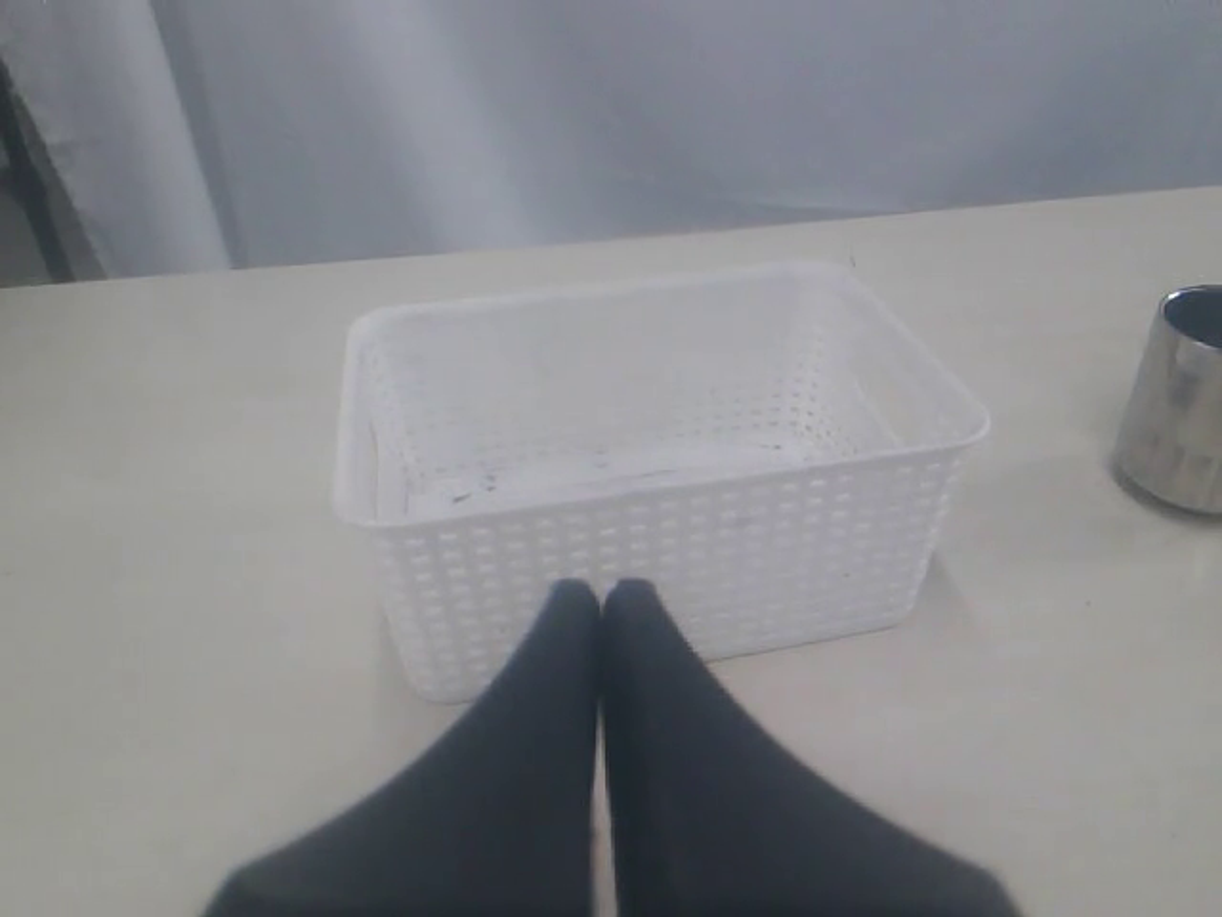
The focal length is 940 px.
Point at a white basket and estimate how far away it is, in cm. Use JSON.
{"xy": [652, 461], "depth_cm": 44.8}
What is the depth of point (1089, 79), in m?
0.757
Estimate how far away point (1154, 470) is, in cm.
40.2
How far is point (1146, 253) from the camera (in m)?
0.623
